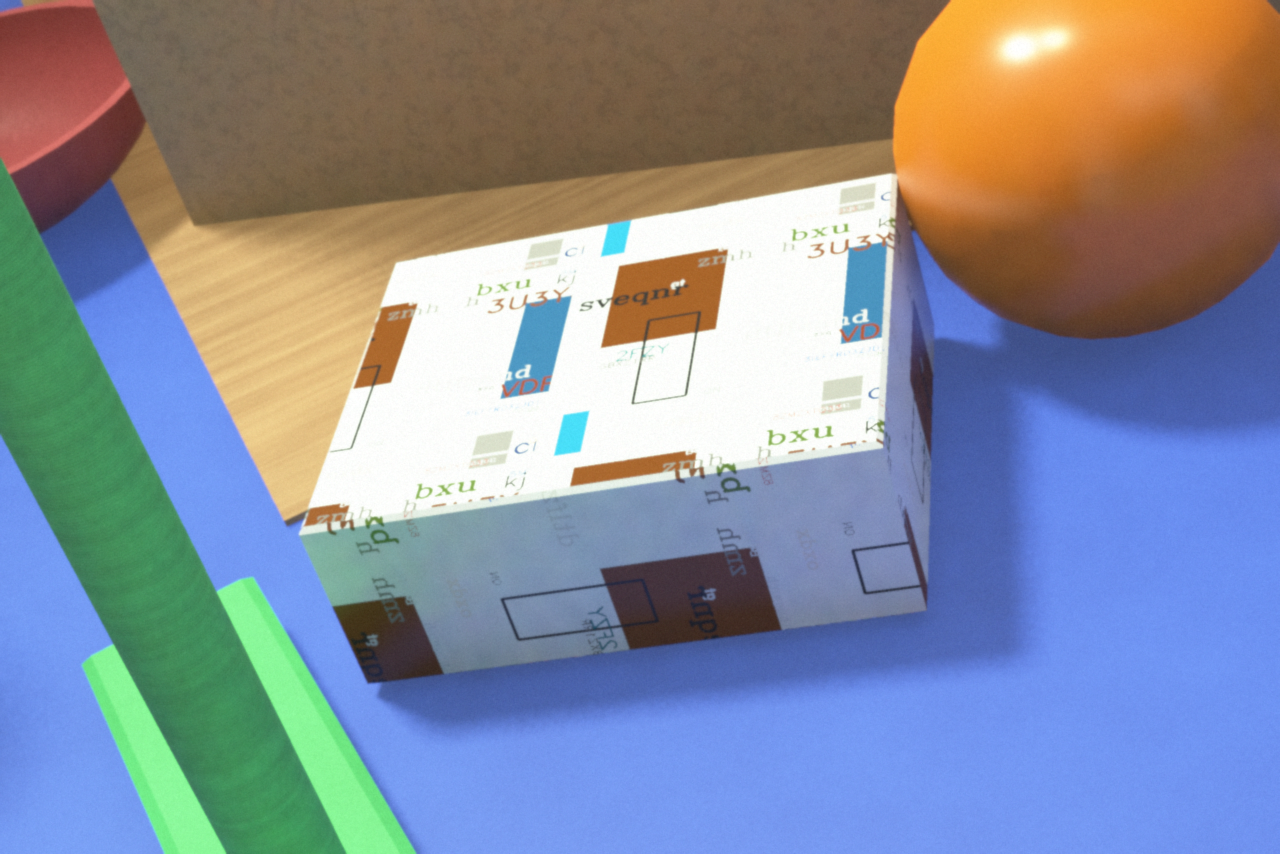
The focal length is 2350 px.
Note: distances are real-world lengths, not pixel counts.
<question>What's the distance between the spot at (363, 585) and the spot at (143, 479)?</question>
<answer>3.4 in</answer>
<question>Compute the depth of the spot at (143, 479) in camera coordinates.</question>
<answer>10.4 in</answer>
<question>What's the range from the camera to the spot at (83, 572)?</question>
<answer>10.6 in</answer>
<question>Say the depth of the box near (636, 438).</question>
<answer>13.3 in</answer>
